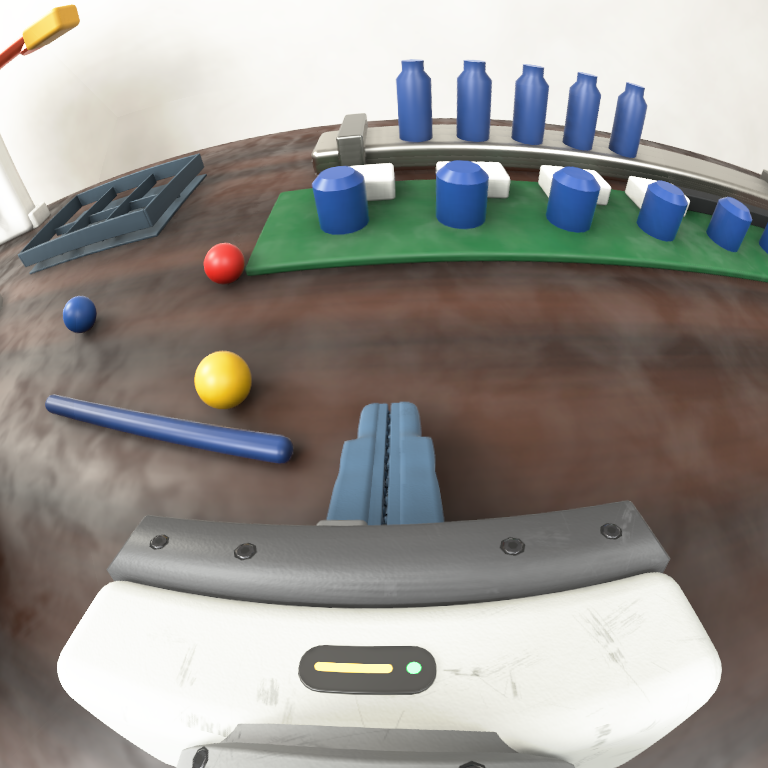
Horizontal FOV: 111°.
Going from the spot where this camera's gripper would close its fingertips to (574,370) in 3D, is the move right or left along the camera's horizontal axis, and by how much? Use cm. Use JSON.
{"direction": "right", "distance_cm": 9.3}

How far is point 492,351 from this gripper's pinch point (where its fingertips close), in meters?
0.069

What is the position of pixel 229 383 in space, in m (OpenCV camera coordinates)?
(-0.069, 0.000, 0.167)

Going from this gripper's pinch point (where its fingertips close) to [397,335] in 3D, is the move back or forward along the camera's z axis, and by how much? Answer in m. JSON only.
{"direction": "forward", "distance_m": 0.043}

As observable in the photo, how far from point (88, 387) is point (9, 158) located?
0.538 metres

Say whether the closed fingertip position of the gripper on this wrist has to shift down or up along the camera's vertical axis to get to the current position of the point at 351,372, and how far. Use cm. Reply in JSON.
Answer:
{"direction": "up", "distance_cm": 2.2}

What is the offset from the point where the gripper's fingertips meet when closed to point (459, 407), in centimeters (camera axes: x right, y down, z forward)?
(3.1, -0.6, 1.3)

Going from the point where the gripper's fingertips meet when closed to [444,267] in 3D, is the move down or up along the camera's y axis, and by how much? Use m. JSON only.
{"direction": "up", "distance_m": 0.090}

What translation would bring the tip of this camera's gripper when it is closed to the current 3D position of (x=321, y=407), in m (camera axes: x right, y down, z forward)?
(-0.032, -0.006, 0.018)

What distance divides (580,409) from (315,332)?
0.466ft

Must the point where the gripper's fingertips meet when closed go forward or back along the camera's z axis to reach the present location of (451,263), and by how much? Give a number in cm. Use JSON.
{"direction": "forward", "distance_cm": 7.8}

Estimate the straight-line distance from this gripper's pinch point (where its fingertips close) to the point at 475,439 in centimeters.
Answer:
3.7

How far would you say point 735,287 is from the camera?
0.220 metres

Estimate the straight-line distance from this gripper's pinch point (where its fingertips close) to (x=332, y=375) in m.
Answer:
0.046

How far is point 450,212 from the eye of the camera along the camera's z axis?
0.245m

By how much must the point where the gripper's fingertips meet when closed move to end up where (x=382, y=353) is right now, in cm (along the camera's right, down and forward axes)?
(-0.4, -3.2, 3.6)

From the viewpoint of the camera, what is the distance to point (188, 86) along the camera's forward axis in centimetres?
61.5

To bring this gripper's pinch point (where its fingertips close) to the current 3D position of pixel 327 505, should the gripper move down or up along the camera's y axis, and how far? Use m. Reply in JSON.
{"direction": "down", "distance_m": 0.032}

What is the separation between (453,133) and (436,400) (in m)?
0.297

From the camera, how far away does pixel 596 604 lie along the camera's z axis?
0.049 m
